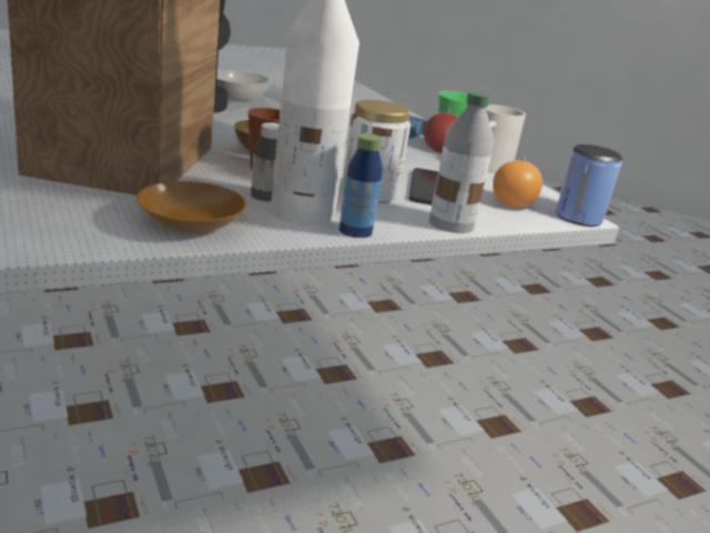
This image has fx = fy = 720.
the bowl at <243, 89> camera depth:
145 centimeters
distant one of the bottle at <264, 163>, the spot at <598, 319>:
the spot at <598, 319>
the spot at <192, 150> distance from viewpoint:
107 centimeters
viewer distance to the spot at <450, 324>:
216 centimeters
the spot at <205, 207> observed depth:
93 centimeters
